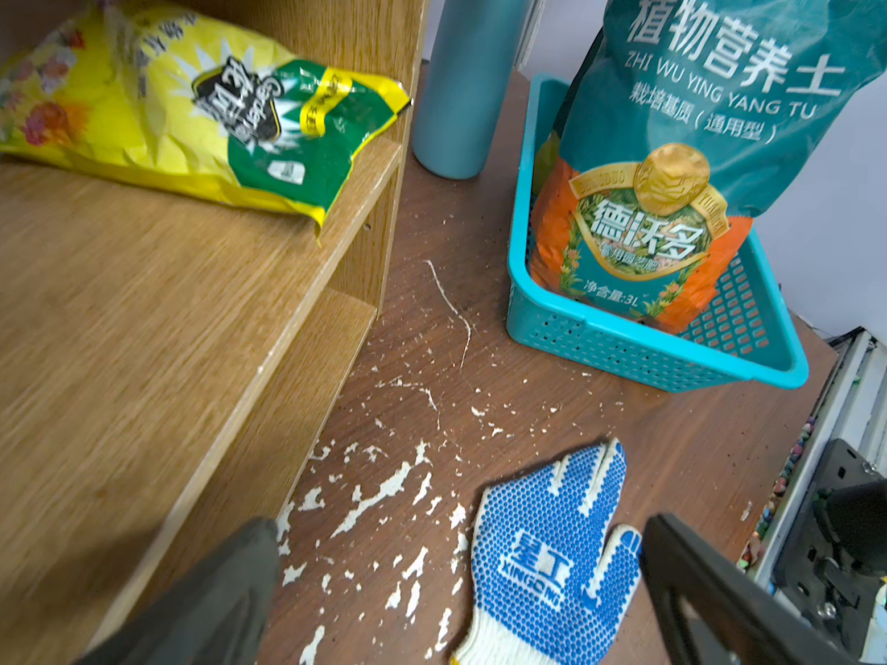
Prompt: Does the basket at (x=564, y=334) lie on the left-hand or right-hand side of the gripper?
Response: right

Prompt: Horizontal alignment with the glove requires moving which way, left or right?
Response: right

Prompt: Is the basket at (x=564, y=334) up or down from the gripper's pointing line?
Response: down

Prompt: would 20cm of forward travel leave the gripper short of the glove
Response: no

